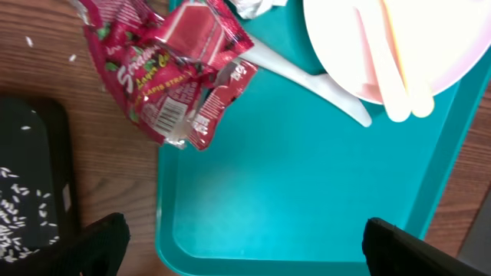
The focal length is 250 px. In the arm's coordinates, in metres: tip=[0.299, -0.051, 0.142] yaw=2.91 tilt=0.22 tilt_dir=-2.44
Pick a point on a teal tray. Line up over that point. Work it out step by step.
Teal tray: at (270, 198)
Spot straight below the gripper: (224, 131)
Offset right in the image ~ 0.048 m
Offset up in the image ~ -0.075 m
Image right, in the arm's axes = (cos(yaw), sin(yaw)) = (cos(2.91), sin(2.91)) = (-0.973, 0.230)
Image up, in the arm's axes = (-sin(yaw), cos(yaw)) = (-0.230, -0.973)
Move = offset right * image right + offset up * image up = 0.048 * (-0.973, 0.230) + (-0.075) * (-0.230, -0.973) = (-0.029, 0.084) m
New position = tip + move = (0.299, -0.051) + (-0.029, 0.084) = (0.270, 0.033) m
Length of the move = sqrt((-0.029)**2 + 0.084**2) = 0.089 m
Lined up before the move (within 0.02 m)? 0.089 >= 0.02, so no
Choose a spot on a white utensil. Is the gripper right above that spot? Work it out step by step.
White utensil: at (391, 84)
Spot straight below the gripper: (224, 131)
Offset right in the image ~ 0.141 m
Offset up in the image ~ 0.047 m
Image right, in the arm's axes = (cos(yaw), sin(yaw)) = (cos(2.91), sin(2.91)) = (-0.973, 0.230)
Image up, in the arm's axes = (-sin(yaw), cos(yaw)) = (-0.230, -0.973)
Move = offset right * image right + offset up * image up = 0.141 * (-0.973, 0.230) + 0.047 * (-0.230, -0.973) = (-0.148, -0.013) m
New position = tip + move = (0.299, -0.051) + (-0.148, -0.013) = (0.151, -0.064) m
Length of the move = sqrt((-0.148)**2 + (-0.013)**2) = 0.149 m
Lined up (within 0.02 m)? 0.149 >= 0.02, so no
